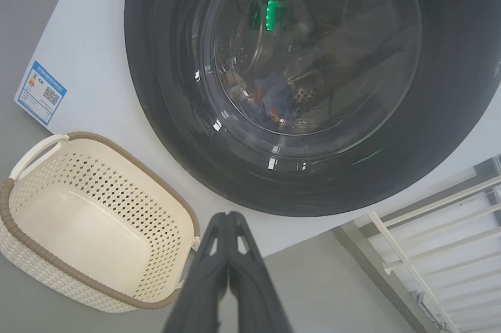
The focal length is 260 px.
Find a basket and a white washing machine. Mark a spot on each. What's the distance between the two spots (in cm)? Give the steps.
Basket: pixel (99, 228), depth ≈ 51.7 cm
White washing machine: pixel (306, 99), depth ≈ 41.4 cm
Difference across the image ≈ 44.2 cm
Depth difference = 51.7 - 41.4 = 10.3 cm
Total distance = √(difference across the image² + depth difference²) = √(44.2² + 10.3²) = 45.4 cm
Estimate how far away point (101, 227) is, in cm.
52.0
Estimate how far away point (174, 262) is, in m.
0.475
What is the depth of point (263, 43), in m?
0.390
